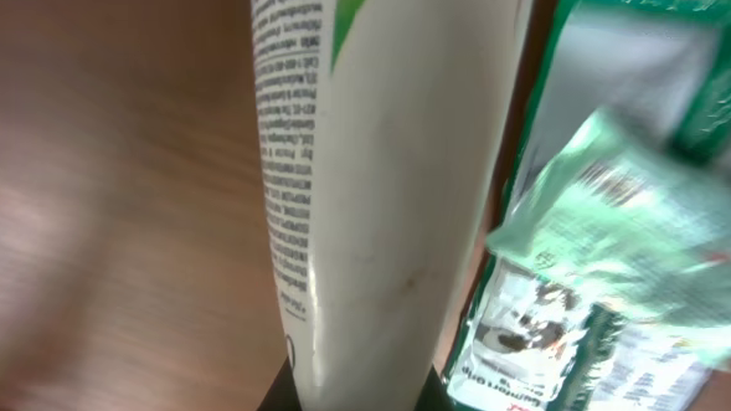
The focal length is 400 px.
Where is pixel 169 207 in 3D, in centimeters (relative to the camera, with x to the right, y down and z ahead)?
(-14.0, 0.2, 28.2)

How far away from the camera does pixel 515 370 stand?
0.862 feet

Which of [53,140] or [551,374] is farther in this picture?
[53,140]

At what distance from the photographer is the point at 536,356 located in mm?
254

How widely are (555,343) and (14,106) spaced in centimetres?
39.9

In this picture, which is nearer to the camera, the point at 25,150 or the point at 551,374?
the point at 551,374

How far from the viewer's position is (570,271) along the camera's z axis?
0.207 metres

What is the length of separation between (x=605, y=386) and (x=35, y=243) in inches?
16.60

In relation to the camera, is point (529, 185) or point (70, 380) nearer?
point (529, 185)

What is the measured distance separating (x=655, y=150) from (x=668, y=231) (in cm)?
3.9

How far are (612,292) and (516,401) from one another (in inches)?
4.45

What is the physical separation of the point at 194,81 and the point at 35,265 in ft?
0.687

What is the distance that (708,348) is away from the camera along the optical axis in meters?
0.221

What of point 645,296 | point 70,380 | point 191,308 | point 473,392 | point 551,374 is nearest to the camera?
point 645,296

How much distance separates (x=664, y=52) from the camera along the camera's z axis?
0.635ft

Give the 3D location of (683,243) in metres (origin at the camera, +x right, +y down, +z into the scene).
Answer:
(0.147, 0.018, 0.189)

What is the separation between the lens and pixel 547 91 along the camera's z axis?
21.0 cm

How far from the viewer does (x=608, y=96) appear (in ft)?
0.660

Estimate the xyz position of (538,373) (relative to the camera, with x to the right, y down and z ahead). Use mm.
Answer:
(110, 107, 258)

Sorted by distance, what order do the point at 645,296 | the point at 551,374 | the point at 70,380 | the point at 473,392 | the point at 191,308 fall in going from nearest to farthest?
the point at 645,296, the point at 551,374, the point at 473,392, the point at 191,308, the point at 70,380

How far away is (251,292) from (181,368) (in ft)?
0.326

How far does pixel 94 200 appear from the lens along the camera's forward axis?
0.946 ft

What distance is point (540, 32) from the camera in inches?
8.21
